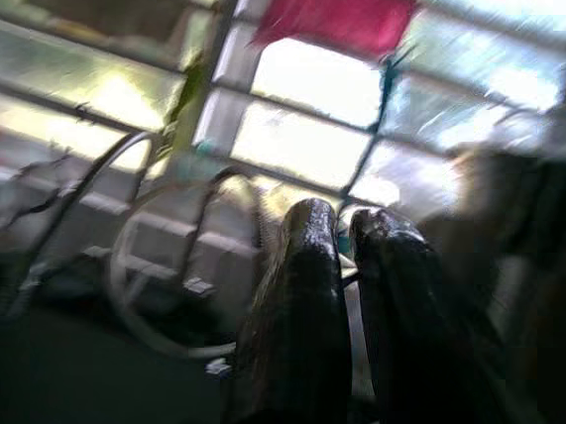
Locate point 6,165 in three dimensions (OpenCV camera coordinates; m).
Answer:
(-0.389, -0.065, 0.556)

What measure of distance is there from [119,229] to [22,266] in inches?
6.97

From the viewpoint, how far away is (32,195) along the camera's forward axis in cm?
54.5

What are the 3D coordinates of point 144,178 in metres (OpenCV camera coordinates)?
(-0.195, -0.047, 0.559)

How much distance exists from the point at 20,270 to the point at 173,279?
0.667 ft

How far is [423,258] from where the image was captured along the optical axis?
7.2cm

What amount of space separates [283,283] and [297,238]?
14 mm

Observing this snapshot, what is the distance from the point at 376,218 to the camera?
0.290ft

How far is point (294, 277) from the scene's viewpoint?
6.6cm

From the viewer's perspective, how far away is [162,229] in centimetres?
53.7

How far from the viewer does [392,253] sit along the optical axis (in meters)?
0.072

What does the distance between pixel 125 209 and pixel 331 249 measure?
0.502 metres

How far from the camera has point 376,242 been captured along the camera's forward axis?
0.258 ft

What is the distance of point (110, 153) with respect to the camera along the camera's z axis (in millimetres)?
410

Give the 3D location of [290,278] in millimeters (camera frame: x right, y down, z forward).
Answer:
(1, 11, 66)

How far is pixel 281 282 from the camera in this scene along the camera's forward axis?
6.6cm
